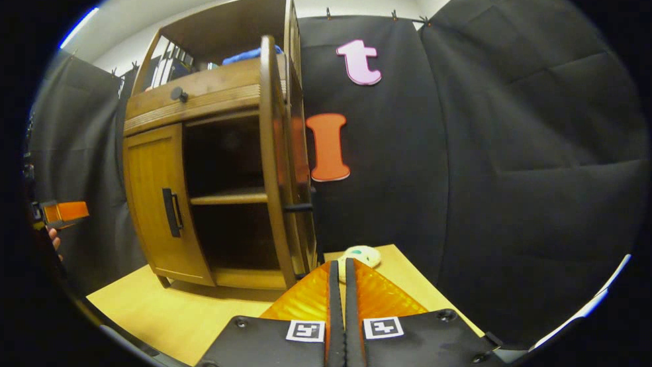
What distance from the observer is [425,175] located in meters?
0.832

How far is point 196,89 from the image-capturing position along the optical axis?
42.1 cm

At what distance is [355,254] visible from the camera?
0.712 metres

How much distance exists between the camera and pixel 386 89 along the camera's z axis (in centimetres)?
81.6

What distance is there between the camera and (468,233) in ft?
2.404

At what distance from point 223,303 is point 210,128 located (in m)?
0.583

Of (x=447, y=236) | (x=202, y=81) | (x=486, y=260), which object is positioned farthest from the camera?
(x=447, y=236)

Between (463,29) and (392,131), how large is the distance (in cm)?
75.5

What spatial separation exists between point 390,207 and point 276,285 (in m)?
0.579

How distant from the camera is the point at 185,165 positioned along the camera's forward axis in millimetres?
451

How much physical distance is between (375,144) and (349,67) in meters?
0.409

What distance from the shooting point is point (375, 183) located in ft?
2.814

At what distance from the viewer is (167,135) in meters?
0.428

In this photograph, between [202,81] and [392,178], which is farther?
[392,178]

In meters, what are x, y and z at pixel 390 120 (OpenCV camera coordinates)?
(0.270, -0.299, 0.826)

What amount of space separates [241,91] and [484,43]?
1.017 m

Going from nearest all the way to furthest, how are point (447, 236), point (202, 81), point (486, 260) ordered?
point (202, 81), point (486, 260), point (447, 236)

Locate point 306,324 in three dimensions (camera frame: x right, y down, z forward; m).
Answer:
(-0.009, 0.067, 0.070)

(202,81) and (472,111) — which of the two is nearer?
(202,81)

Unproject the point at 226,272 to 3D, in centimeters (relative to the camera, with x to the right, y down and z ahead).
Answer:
(-28.8, 29.6, 51.9)

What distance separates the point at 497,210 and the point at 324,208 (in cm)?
71.5

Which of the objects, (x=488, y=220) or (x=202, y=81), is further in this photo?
(x=488, y=220)

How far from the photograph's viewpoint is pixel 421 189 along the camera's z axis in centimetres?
83.9
